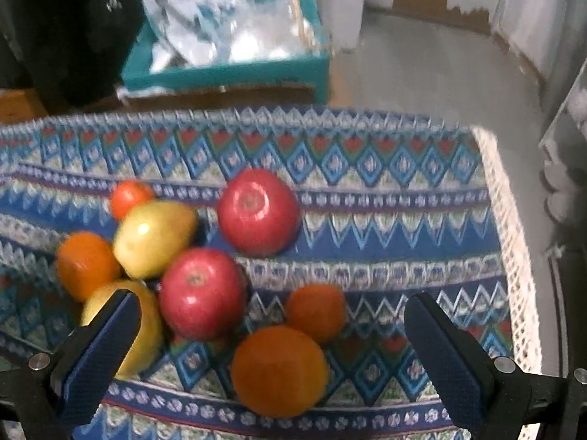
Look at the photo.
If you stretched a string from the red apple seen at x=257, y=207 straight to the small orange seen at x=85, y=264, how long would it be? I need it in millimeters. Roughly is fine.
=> 152 mm
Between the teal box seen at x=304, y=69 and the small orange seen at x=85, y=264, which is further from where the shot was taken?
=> the teal box
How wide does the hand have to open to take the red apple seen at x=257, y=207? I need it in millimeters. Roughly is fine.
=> 72 mm
